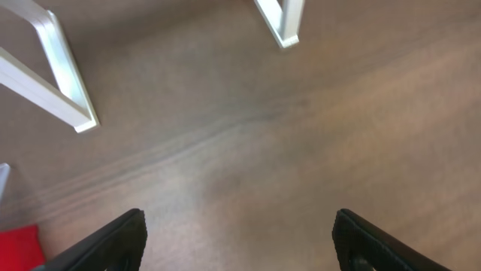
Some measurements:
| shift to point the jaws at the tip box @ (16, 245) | 23.2 centimetres left, then 14.5 centimetres down |
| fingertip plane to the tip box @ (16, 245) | 9.3 centimetres |
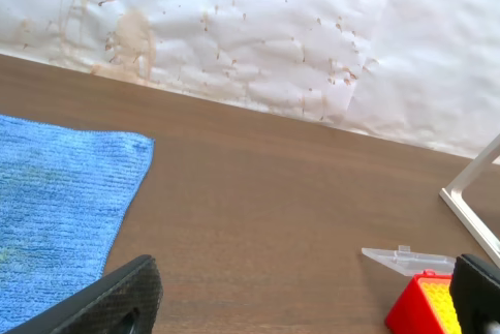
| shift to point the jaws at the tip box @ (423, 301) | 9.8 centimetres right, then 16.6 centimetres down |
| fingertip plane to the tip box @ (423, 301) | 13.3 centimetres |
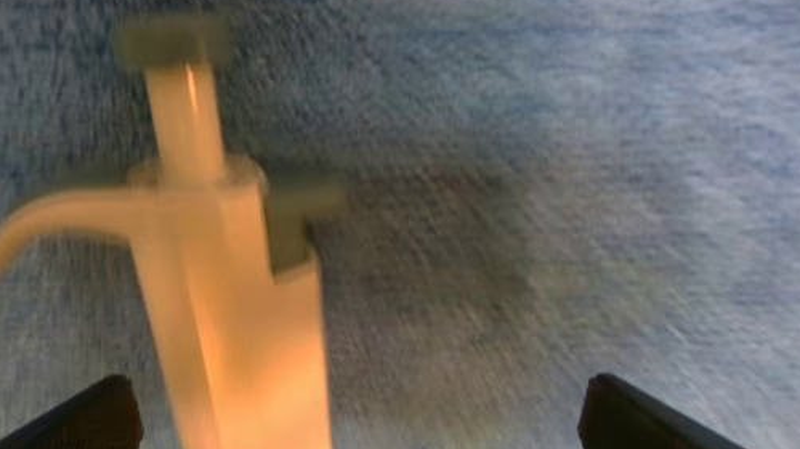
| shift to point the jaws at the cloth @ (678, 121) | 6.2 centimetres right, then 4.7 centimetres up |
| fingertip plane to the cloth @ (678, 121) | 3.2 centimetres |
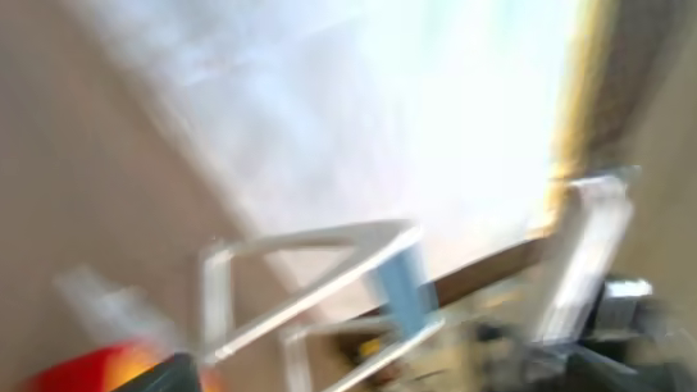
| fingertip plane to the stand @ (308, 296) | 32.6 centimetres |
